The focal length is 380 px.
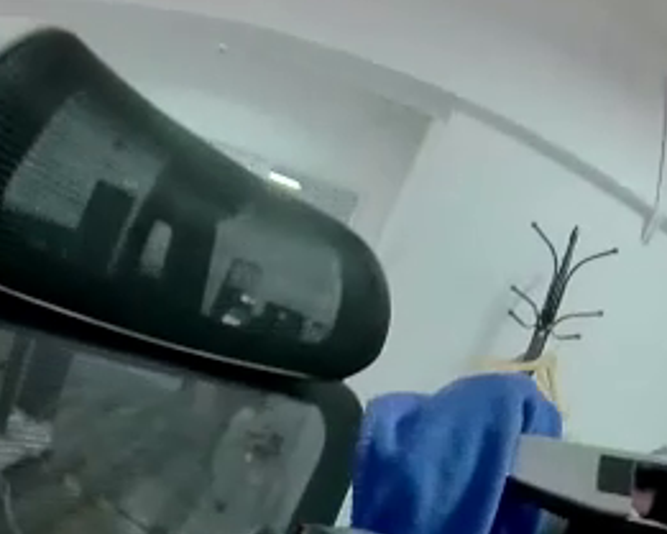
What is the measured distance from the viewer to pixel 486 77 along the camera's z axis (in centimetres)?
162.6

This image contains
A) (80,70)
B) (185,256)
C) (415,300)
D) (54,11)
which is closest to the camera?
(80,70)

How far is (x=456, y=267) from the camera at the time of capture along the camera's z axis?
1528mm

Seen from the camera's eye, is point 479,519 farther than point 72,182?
No

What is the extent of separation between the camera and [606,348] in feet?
4.893

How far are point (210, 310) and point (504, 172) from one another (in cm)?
161.8

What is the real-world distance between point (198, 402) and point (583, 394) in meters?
1.721

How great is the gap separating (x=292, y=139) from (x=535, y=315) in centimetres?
248.7

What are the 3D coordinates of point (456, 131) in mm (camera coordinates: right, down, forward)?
(517, -578, 1624)

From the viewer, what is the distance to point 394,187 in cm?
320.6

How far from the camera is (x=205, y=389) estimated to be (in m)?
0.276

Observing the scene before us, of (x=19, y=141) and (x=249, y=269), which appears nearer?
(x=19, y=141)

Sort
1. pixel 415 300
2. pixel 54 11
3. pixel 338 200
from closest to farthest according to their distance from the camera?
pixel 415 300
pixel 54 11
pixel 338 200

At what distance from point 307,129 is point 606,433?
2.942 metres

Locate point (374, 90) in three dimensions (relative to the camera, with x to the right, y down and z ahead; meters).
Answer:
(0.198, -0.830, 1.800)

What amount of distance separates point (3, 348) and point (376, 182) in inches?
124.93

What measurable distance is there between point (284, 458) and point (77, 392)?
0.724 feet

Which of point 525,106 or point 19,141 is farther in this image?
point 525,106

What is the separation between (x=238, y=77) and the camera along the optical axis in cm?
320.9

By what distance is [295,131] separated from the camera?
3241 millimetres

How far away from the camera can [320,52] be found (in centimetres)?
166.8

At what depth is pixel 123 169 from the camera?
8.44 inches

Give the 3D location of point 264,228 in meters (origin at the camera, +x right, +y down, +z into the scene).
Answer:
(-0.055, -0.032, 0.313)
